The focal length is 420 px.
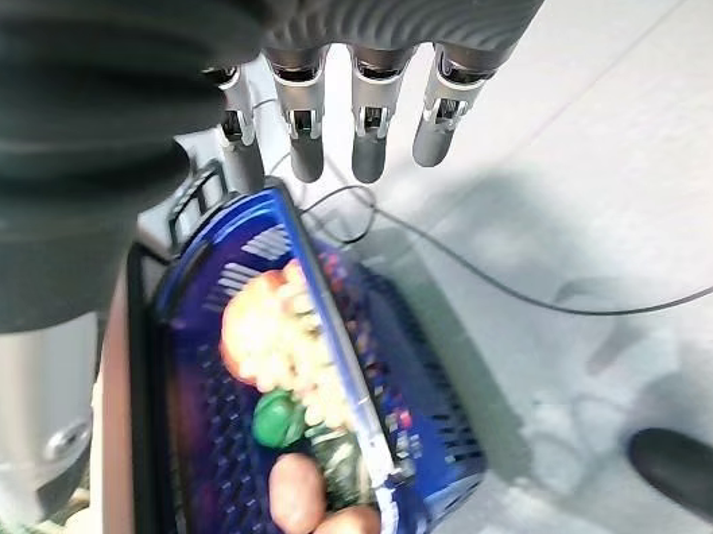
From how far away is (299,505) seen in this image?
0.531 metres

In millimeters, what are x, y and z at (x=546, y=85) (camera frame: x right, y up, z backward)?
(318, 303, -736)

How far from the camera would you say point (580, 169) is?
664 mm

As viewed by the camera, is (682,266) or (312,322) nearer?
(312,322)

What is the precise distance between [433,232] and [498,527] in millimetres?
472

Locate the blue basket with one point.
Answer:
(419, 390)

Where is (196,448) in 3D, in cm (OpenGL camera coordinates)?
(-20.6, -23.4, -53.6)

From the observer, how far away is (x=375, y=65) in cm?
12.9

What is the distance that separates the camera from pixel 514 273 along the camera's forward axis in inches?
26.77

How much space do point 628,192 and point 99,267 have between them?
702mm

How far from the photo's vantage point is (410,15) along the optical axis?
0.271 ft

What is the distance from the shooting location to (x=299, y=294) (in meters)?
0.499

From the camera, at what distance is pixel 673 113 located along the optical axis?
609mm

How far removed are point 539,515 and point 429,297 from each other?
35.2 centimetres

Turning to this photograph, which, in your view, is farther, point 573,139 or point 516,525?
point 573,139

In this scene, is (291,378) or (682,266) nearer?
(291,378)

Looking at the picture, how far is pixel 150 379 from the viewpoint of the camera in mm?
546

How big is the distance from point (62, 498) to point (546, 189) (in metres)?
0.722
